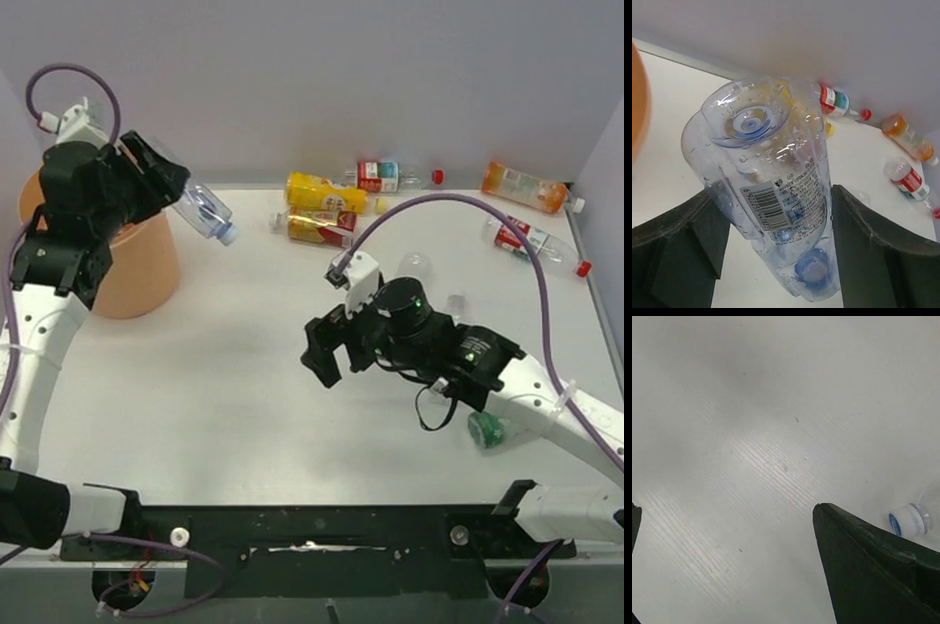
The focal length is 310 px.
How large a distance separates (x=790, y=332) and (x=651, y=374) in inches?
7.57

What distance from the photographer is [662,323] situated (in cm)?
39.8

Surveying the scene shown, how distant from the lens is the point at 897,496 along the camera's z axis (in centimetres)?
36.8

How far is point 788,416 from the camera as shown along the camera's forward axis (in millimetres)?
381

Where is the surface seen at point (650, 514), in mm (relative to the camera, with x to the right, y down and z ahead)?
(-166, 55, 354)

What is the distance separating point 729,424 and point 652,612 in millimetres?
243

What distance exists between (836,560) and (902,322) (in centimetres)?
37.6

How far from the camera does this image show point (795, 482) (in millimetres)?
367

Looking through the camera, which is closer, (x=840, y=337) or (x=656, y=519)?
(x=656, y=519)

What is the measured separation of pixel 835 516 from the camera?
0.126 m

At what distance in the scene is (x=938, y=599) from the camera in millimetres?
67

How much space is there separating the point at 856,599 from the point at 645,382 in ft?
1.259

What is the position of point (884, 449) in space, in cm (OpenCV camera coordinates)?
(11.0, -2.4, 37.7)

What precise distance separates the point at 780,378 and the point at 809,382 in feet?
0.119

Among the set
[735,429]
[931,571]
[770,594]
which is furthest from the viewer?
[735,429]

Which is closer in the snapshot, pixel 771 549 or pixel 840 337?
pixel 771 549

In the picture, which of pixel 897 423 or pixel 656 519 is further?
pixel 897 423

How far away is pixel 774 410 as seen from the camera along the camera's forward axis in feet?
1.251

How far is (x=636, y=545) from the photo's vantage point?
0.347m

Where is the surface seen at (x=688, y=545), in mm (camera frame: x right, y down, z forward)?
(-116, 90, 350)

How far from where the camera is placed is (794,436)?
376mm

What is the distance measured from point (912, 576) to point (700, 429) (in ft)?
1.106

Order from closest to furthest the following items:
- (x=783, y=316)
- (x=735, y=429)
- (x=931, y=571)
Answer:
(x=931, y=571), (x=735, y=429), (x=783, y=316)
